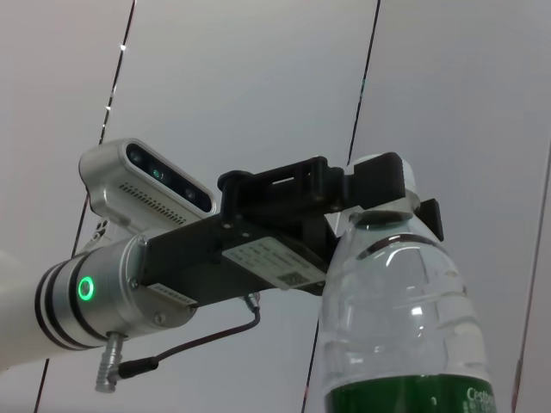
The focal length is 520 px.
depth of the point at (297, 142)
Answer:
88.1 cm.
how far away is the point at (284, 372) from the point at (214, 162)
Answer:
36.3 cm.
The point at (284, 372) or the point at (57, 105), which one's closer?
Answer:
The point at (57, 105).
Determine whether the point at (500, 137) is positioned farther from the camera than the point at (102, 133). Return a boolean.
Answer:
False
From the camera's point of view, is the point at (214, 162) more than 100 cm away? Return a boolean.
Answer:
False
